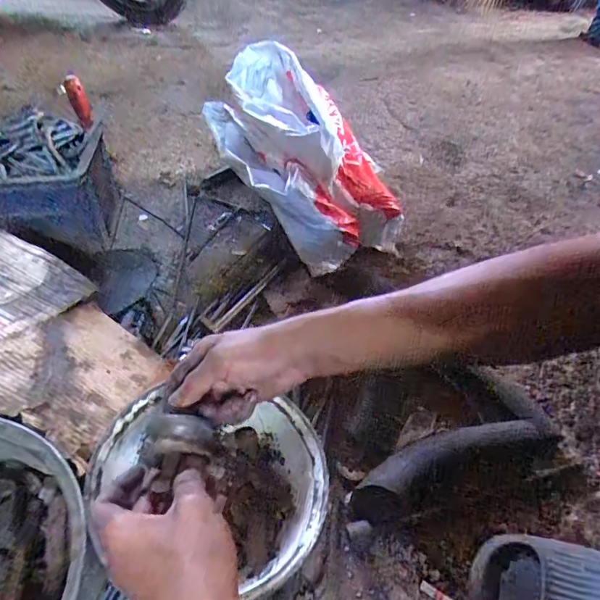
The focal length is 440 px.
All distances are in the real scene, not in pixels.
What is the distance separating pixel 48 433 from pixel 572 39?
193.9 cm

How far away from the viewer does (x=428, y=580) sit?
0.47 m

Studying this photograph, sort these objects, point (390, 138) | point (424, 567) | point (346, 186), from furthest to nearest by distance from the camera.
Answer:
1. point (390, 138)
2. point (346, 186)
3. point (424, 567)

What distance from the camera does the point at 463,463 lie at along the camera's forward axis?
21.17 inches

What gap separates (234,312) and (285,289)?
11.5 centimetres

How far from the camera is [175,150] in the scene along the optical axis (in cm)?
108.0

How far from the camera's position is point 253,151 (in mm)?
832

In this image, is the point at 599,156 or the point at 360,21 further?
the point at 360,21

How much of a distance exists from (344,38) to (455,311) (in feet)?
6.56

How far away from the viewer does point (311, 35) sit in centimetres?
188.4

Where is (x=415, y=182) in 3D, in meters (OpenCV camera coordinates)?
(0.262, -0.267, 0.988)

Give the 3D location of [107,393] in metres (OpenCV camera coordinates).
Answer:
(-0.208, 0.101, 0.471)

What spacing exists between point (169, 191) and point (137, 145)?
241 mm

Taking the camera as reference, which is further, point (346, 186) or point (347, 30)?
point (347, 30)

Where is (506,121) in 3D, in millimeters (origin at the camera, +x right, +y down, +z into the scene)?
(560, -485, 1184)

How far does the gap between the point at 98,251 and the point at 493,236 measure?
758 mm

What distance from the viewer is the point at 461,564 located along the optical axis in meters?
0.48

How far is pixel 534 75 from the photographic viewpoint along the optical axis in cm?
137.1

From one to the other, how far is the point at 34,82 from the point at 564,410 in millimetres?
1644

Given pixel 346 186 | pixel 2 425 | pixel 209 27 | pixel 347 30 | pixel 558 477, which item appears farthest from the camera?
pixel 347 30

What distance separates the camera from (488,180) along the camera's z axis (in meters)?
0.99

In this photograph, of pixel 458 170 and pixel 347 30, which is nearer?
pixel 458 170

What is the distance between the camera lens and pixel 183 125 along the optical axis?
1177 mm
